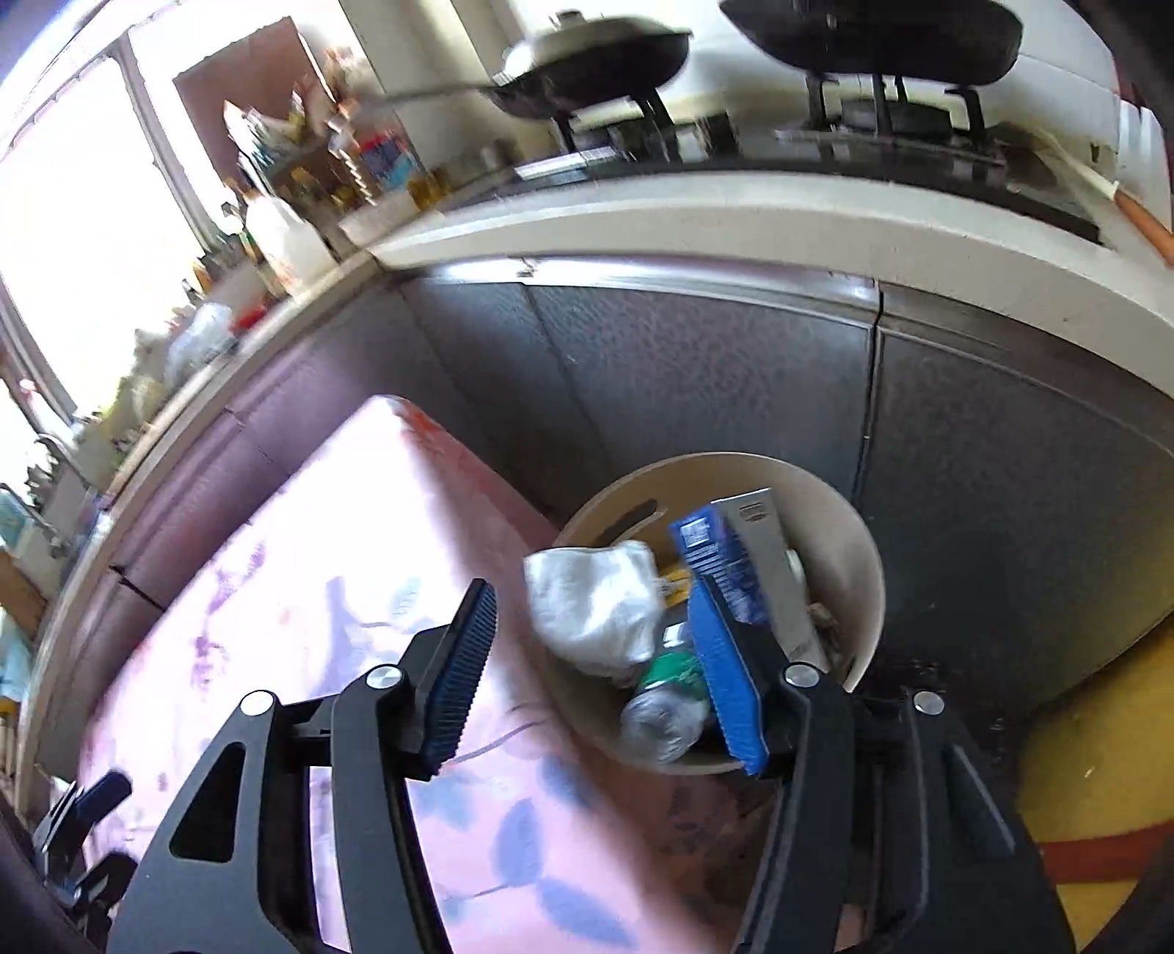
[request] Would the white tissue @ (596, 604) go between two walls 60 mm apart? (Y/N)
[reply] N.
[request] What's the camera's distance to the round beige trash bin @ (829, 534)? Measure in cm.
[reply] About 27.0 cm.
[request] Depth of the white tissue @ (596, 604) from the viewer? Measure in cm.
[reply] About 27.8 cm.
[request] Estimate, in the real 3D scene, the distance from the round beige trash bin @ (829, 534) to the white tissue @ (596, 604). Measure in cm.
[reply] About 16.0 cm.
